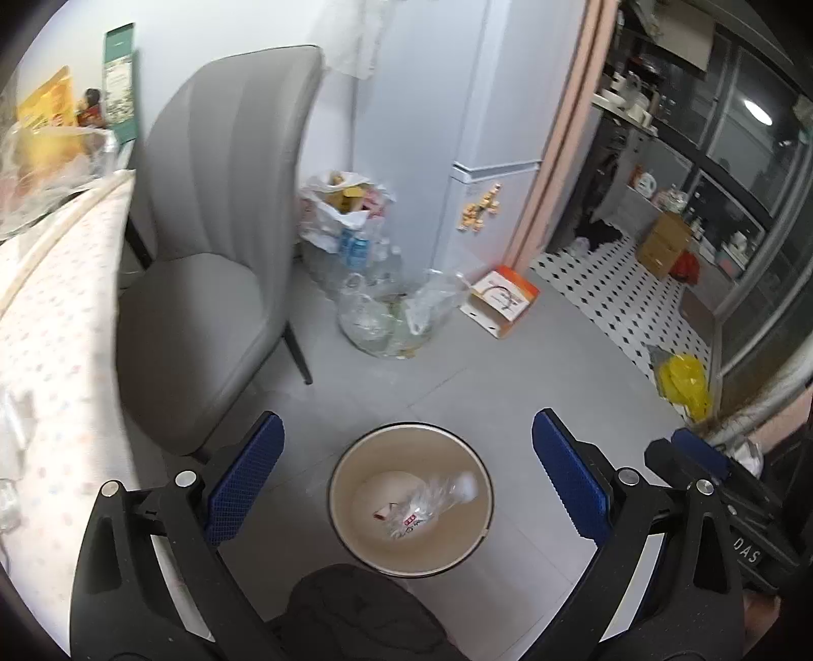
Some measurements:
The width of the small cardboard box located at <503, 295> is 20.5 cm.
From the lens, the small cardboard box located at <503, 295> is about 113.3 cm away.
